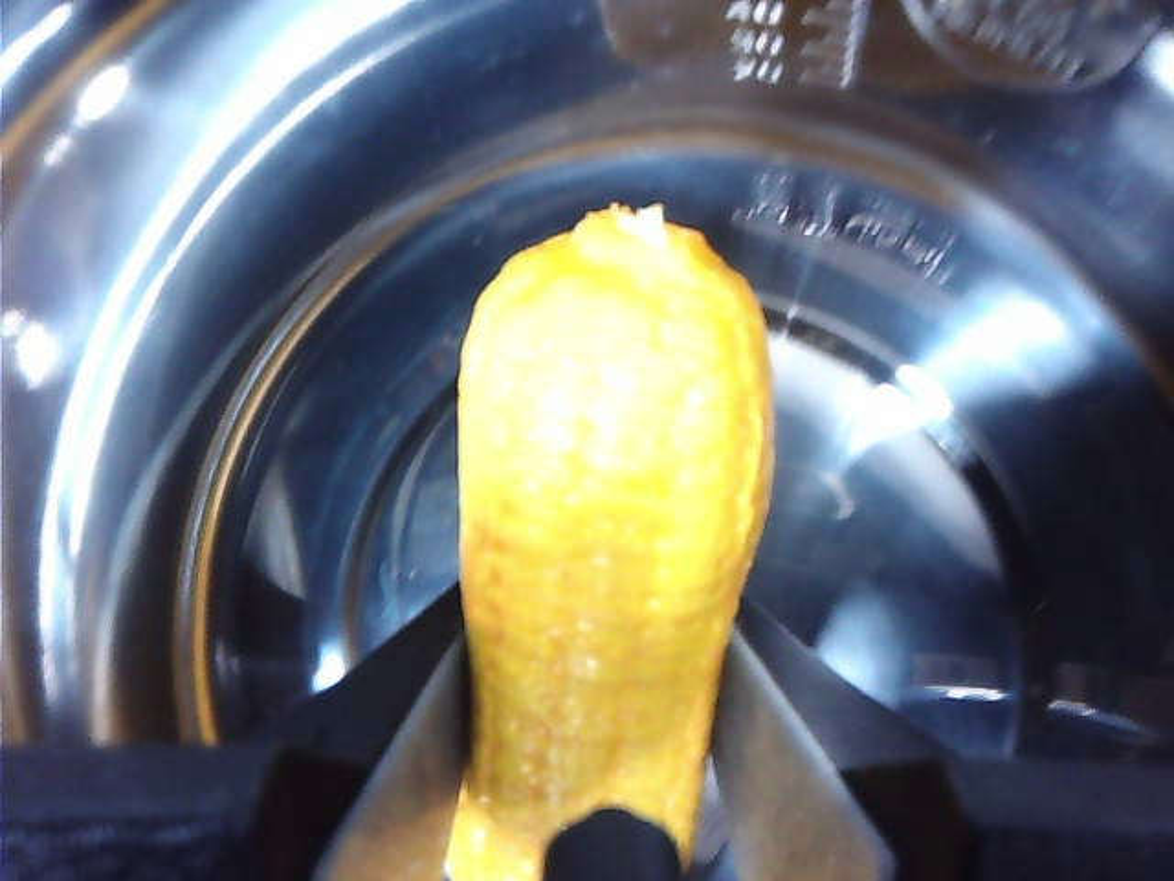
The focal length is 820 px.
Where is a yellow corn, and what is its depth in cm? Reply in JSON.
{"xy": [615, 533], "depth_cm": 9.1}
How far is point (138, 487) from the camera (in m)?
0.16
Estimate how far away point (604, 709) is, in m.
0.10
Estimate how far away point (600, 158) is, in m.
0.15
